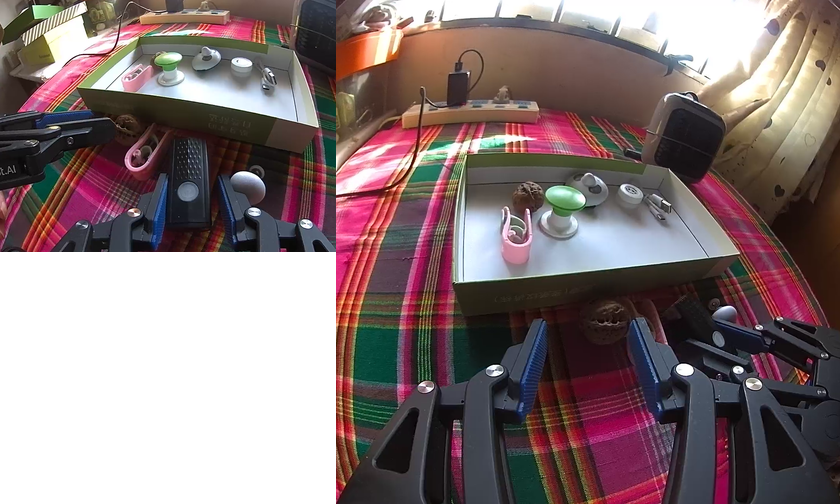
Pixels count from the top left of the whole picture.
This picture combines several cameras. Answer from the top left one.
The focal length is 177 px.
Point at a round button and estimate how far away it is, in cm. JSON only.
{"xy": [187, 191], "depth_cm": 9.8}
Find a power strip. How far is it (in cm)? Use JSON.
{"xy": [184, 17], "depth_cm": 39.0}
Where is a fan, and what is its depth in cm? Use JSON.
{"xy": [326, 34], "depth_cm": 17.5}
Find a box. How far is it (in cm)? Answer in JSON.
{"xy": [293, 126], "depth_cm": 11.5}
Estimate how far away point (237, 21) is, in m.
0.394
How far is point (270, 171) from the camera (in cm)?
13.0
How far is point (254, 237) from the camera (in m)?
0.063
